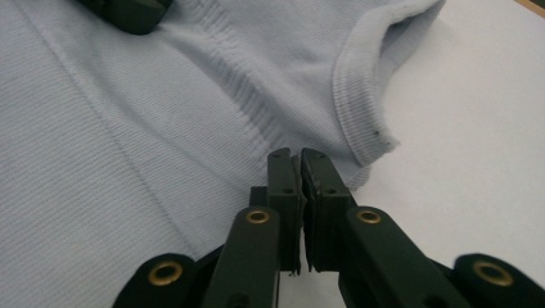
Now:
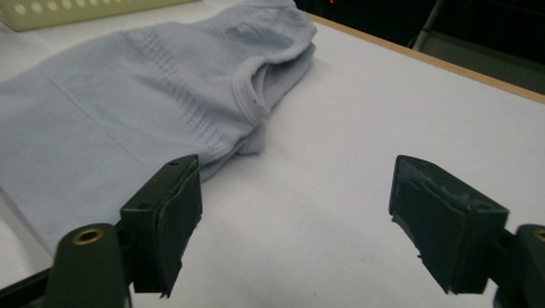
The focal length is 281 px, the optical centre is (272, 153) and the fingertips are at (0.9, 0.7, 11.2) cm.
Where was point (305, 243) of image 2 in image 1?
out of view
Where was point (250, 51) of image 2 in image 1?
[361, 1]
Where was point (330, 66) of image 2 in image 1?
[453, 30]
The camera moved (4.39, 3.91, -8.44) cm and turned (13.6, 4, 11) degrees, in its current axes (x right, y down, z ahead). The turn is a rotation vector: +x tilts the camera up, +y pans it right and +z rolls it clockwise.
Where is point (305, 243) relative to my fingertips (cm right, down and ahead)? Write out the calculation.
Same point in image 1: out of view, so can't triangulate
Depth ≈ 16.3 cm
Right of the camera = (x − centre x) × depth / focal length = (305 − 272) × 16.3 / 281 = 1.9 cm
Down from the camera = (y − centre y) × depth / focal length = (243 − 153) × 16.3 / 281 = 5.2 cm
From the fingertips = (right, down, depth) − fingertips = (1.9, 5.2, 16.3) − (0.9, 0.7, 11.2) = (1.0, 4.5, 5.1) cm
If I closed now, would that point be between the fingertips? no
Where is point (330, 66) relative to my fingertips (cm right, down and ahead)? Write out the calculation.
Same point in image 1: (453, 30)
Lens distortion: small
With the camera's turn undone = (453, 30) rotated by (-13.6, -4, -11) degrees = (396, 80)
Parallax in x = 396 − 330 = 66 px
Pixels from centre = 396 − 272 = 124 px
Depth = (focal length × move right − pixels from centre × move ahead) / parallax = (281 × 4.39 − 124 × (-8.44)) / 66 = (1233.59 − (-1046.56)) / 66 = 2280.15 / 66 = 34.5 cm
Right of the camera ≈ 7.3 cm
Down from the camera ≈ -10.9 cm
From the fingertips = (right, down, depth) − fingertips = (7.3, -10.9, 34.5) − (0.9, 0.7, 11.2) = (6.4, -11.6, 23.3) cm
If I closed now, would that point be between the fingertips? no
